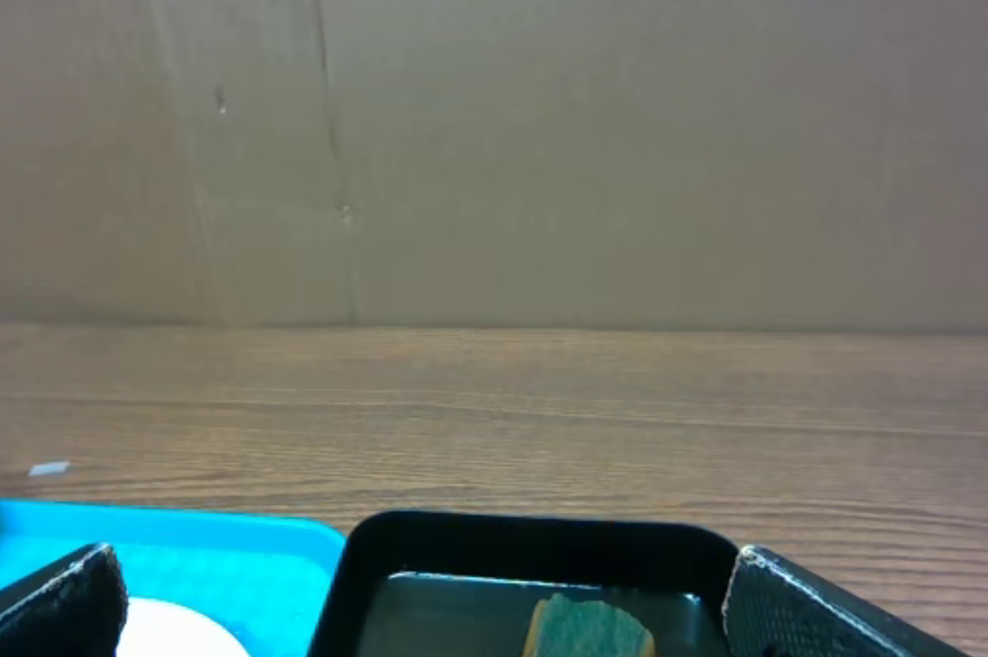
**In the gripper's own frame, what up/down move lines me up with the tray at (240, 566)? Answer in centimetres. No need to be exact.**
Down 19cm

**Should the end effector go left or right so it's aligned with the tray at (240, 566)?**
Left

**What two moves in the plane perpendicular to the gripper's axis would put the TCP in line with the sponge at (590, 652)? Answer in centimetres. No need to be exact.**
Right 7cm, then down 15cm

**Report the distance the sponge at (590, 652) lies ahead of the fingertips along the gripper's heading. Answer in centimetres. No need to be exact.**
11cm

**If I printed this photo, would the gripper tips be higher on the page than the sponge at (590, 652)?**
Yes

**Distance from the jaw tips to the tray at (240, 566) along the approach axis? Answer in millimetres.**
196mm

